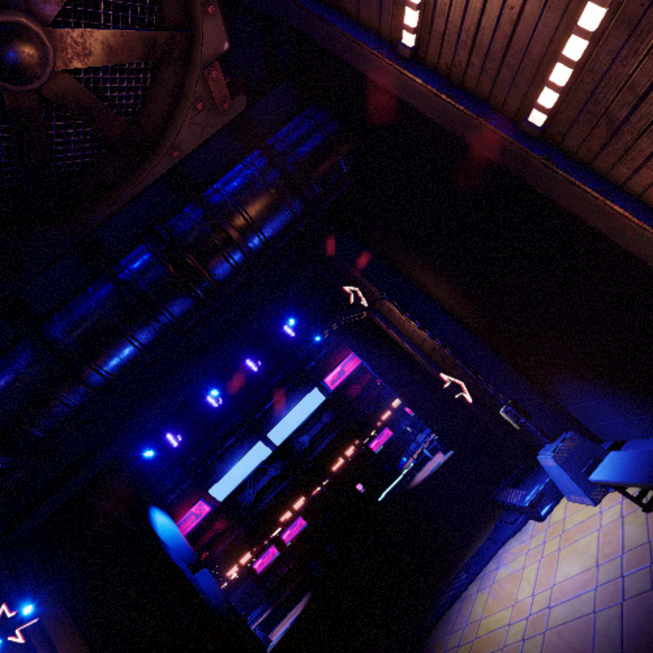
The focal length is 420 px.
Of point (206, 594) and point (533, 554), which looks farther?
point (206, 594)

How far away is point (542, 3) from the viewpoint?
3.45 metres

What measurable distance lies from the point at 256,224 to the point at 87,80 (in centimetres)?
323

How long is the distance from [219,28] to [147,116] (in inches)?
60.4

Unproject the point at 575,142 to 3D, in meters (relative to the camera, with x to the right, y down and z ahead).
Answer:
(2.43, -1.81, 4.15)

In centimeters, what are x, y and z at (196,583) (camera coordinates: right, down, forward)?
(-640, 1246, 2047)

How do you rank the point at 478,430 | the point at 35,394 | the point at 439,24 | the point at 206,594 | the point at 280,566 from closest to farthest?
1. the point at 439,24
2. the point at 35,394
3. the point at 478,430
4. the point at 206,594
5. the point at 280,566

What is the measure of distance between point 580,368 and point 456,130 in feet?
18.0

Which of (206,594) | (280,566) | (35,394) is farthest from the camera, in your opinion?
(280,566)

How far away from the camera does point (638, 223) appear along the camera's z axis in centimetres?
405

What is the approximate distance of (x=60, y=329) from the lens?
6.64 metres

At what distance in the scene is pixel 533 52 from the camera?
12.5ft

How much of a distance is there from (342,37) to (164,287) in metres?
4.54

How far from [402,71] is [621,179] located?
102 inches

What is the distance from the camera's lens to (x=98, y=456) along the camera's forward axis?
12.6 meters

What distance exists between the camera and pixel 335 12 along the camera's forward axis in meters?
5.13

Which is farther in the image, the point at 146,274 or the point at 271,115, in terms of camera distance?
the point at 271,115

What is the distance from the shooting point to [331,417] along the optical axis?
1147 inches

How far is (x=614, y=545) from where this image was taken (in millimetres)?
6684

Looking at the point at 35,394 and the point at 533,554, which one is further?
the point at 533,554

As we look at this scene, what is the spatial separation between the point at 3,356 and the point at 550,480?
10.9 meters

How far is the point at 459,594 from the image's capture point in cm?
951

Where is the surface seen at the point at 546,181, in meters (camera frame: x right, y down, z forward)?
(2.31, -1.54, 4.46)
